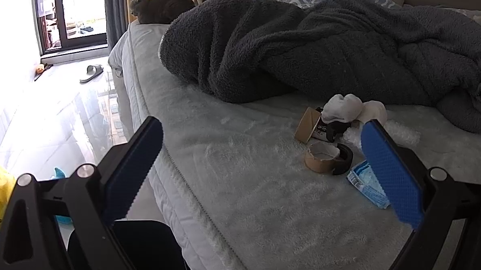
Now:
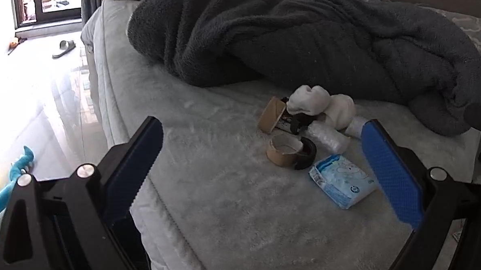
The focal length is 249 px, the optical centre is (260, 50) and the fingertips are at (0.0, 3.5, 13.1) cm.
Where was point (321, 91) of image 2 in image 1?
[354, 99]
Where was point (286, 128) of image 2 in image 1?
[322, 137]
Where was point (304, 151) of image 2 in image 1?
[341, 157]
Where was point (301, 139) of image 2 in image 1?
[337, 145]
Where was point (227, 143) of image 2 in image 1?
[266, 155]
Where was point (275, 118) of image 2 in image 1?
[311, 127]
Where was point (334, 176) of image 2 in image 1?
[371, 178]
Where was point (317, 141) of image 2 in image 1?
[352, 146]
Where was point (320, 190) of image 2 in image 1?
[359, 192]
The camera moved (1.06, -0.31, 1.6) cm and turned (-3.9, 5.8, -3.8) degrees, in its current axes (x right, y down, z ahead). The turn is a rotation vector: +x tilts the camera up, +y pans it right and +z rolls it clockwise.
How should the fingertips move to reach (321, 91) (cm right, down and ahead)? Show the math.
Match in image 1: (354, 99)
Lens distortion: small
Corrected for the turn = (354, 99) rotated by (3.9, -5.8, 3.8) degrees = (323, 85)
Disparity in y = 85 - 91 = -6 px, too small to triangulate
Estimated depth ≈ 36.4 cm
Right of the camera ≈ 9.3 cm
Down from the camera ≈ 6.2 cm
Offset = (right, down, depth) - fingertips = (9.3, 6.2, 36.4) - (0.0, 3.5, 13.1) = (9.3, 2.7, 23.3) cm
Would closing now pinch that exact spot? no
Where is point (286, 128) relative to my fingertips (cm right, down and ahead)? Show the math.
Match in image 1: (322, 137)
Lens distortion: small
Corrected for the turn = (322, 137) rotated by (3.9, -5.8, 3.8) degrees = (290, 120)
Disparity in y = 120 - 128 = -8 px, too small to triangulate
Estimated depth ≈ 36.8 cm
Right of the camera ≈ 4.1 cm
Down from the camera ≈ 12.1 cm
Offset = (right, down, depth) - fingertips = (4.1, 12.1, 36.8) - (0.0, 3.5, 13.1) = (4.1, 8.6, 23.7) cm
Would closing now pinch that exact spot? no
